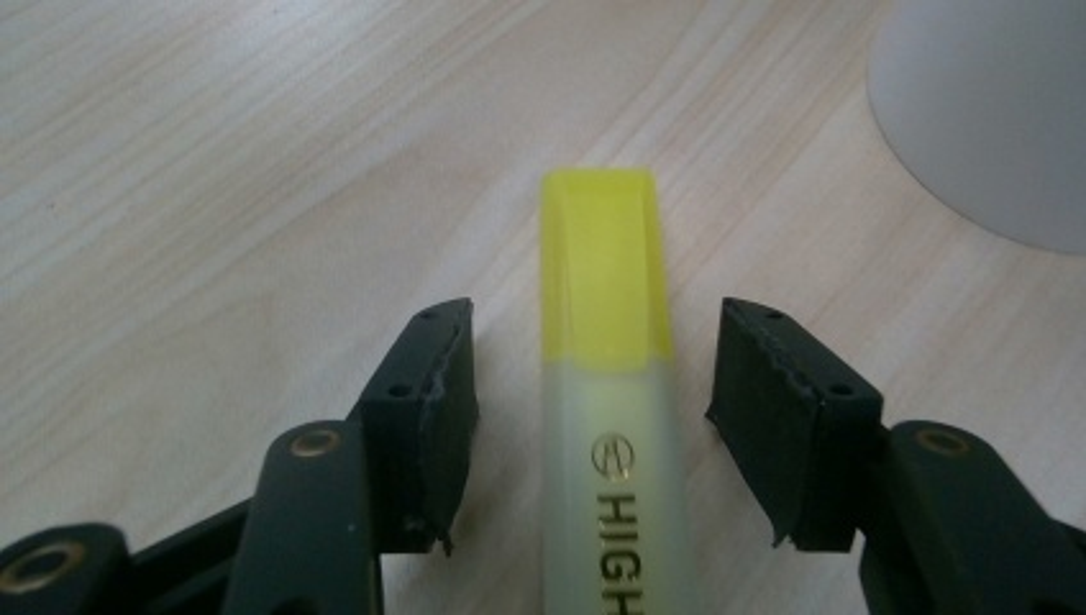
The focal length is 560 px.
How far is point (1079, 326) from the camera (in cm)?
11.9
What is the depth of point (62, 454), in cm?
10.9
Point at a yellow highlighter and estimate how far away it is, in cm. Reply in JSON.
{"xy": [615, 539], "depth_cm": 9.3}
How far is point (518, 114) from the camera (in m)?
0.135
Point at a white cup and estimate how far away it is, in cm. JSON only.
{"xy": [979, 60], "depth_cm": 10.8}
